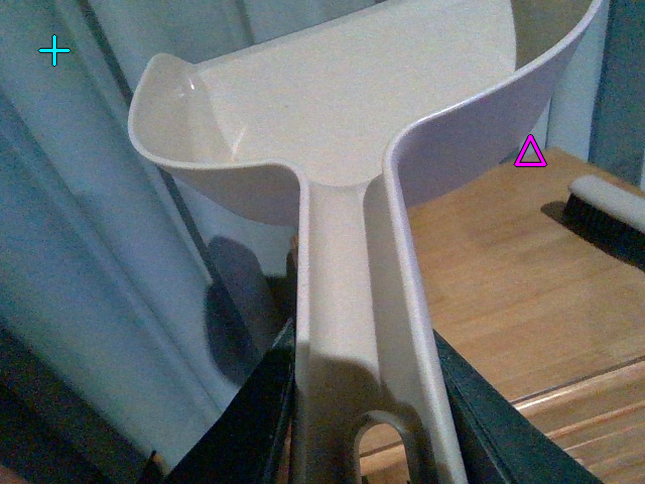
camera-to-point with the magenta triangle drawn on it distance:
0.645 m
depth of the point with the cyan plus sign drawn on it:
0.465 m
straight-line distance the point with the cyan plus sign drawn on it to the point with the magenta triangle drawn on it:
0.677 m
